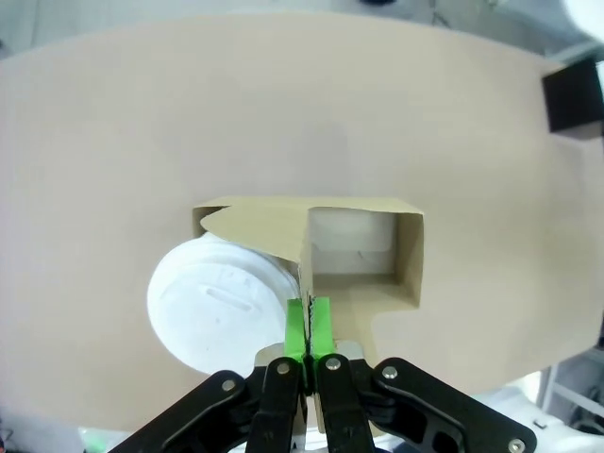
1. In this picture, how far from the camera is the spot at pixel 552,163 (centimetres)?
50.3 cm.
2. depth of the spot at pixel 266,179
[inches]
16.9 in.
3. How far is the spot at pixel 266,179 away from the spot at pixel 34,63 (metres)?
0.431 m.
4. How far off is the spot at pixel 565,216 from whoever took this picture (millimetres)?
508 mm.
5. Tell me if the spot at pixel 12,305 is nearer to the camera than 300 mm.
No.
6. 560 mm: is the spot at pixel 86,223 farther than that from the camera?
No.
